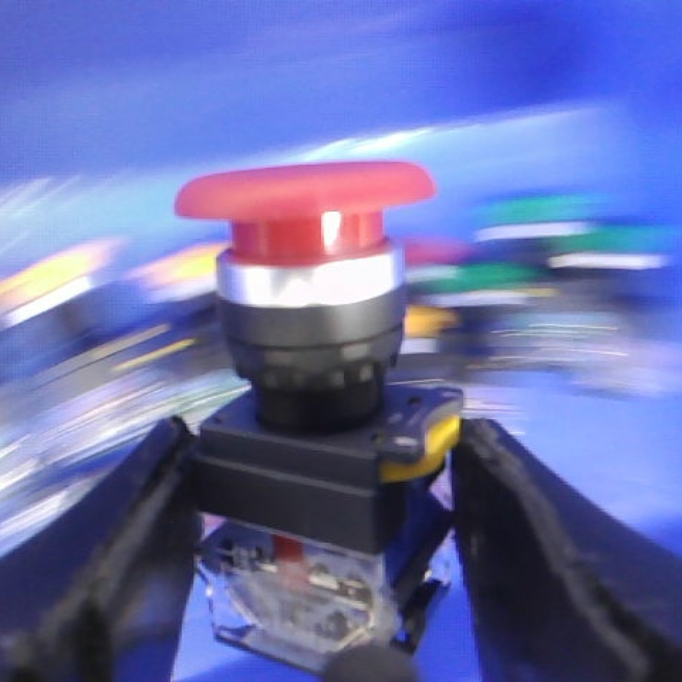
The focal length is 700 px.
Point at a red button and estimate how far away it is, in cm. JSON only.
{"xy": [313, 212], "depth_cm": 9.7}
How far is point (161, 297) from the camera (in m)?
0.290
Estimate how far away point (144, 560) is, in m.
0.093
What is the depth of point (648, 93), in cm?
28.7
